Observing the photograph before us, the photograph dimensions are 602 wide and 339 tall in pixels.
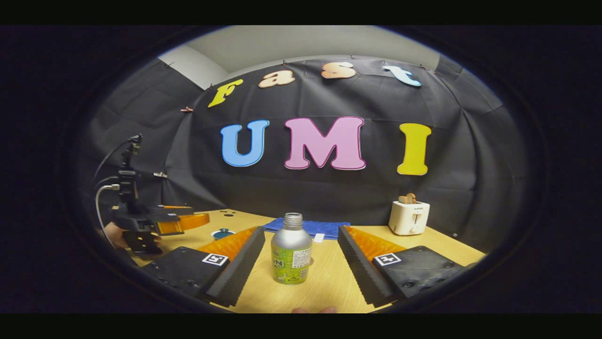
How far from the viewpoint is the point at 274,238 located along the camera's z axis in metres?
0.21

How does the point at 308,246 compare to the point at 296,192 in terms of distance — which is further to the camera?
the point at 296,192

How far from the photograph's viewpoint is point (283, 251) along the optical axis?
0.20 m

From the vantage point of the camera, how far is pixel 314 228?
21.99 inches

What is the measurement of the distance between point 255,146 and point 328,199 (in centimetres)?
44.3

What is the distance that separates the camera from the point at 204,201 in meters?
0.72

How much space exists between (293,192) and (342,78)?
71.3cm

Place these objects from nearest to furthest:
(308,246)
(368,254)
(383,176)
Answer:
(368,254) < (308,246) < (383,176)

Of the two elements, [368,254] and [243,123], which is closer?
[368,254]

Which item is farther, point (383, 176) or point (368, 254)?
point (383, 176)

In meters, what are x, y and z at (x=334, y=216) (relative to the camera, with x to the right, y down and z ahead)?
(0.150, 0.184, 0.623)

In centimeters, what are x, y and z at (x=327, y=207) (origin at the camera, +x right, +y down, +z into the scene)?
(11.5, 13.5, 62.3)

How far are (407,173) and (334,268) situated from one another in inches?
21.47

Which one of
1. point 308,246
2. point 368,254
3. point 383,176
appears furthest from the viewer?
point 383,176

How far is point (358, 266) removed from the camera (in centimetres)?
7.5

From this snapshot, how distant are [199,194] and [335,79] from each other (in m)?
1.06

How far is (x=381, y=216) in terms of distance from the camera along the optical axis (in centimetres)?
56.9

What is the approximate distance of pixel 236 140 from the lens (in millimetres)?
676

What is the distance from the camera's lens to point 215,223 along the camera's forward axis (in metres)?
0.53

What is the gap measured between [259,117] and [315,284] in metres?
0.78

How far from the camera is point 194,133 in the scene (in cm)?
61.2

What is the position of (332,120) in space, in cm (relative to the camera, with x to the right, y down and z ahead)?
(13.5, -29.6, 55.8)

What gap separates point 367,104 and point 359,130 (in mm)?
168
